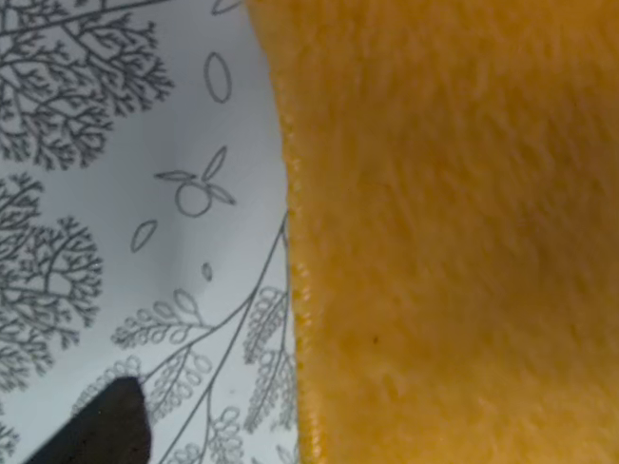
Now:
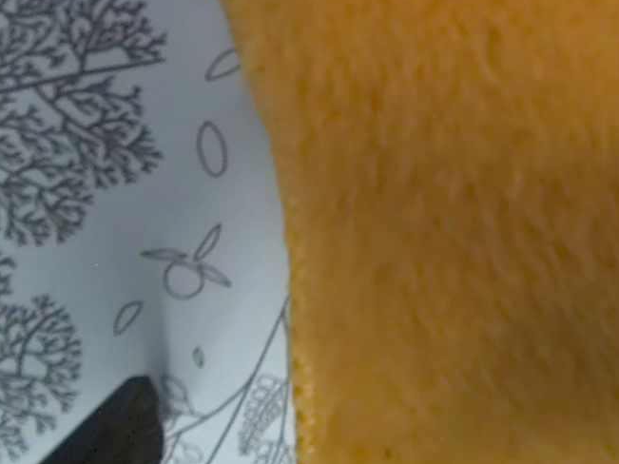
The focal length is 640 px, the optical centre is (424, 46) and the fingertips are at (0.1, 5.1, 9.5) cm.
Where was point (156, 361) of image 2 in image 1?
[168, 277]
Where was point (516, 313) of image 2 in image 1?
[486, 207]
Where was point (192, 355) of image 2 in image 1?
[201, 270]
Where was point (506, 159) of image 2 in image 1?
[472, 66]
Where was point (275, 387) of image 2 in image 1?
[276, 298]
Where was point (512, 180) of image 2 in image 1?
[477, 85]
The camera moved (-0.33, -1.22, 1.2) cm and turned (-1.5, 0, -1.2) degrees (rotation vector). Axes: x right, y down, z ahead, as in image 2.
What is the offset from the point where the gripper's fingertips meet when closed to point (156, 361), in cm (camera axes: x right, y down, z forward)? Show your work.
Same point in image 1: (168, 277)
Lens distortion: small
Without the rotation = (168, 277) rotated by (1.5, 0, 1.2) degrees = (166, 253)
Parallax in y = 253 − 361 = -108 px
Pixels from centre = 253 − 46 = 207 px
Depth = (focal length × move down − pixels from centre × move ahead) / parallax = (640 × (-1.22) − 207 × 1.2) / (-108) = (-780.8 − 248.4) / (-108) = -1029.2 / (-108) = 9.5 cm
Right of the camera ≈ -4.0 cm
Down from the camera ≈ 4.4 cm
From the fingertips = (right, down, depth) − fingertips = (-4.0, 4.4, 9.5) − (0.1, 5.1, 9.5) = (-4.1, -0.7, 0.0) cm
If I closed now, would that point be between the fingertips? maybe
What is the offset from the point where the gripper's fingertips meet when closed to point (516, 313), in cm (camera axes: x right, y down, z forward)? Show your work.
Same point in image 1: (486, 207)
Lens distortion: small
Without the rotation = (486, 207) rotated by (1.5, 0, 1.2) degrees = (482, 191)
Parallax in y = 191 − 313 = -122 px
Pixels from centre = 191 − 46 = 145 px
Depth = (focal length × move down − pixels from centre × move ahead) / parallax = (640 × (-1.22) − 145 × 1.2) / (-122) = (-780.8 − 174) / (-122) = -954.8 / (-122) = 7.8 cm
Right of the camera ≈ 1.1 cm
Down from the camera ≈ 3.0 cm
From the fingertips = (right, down, depth) − fingertips = (1.1, 3.0, 7.8) − (0.1, 5.1, 9.5) = (1.0, -2.1, -1.7) cm
If I closed now, would that point be between the fingertips? no
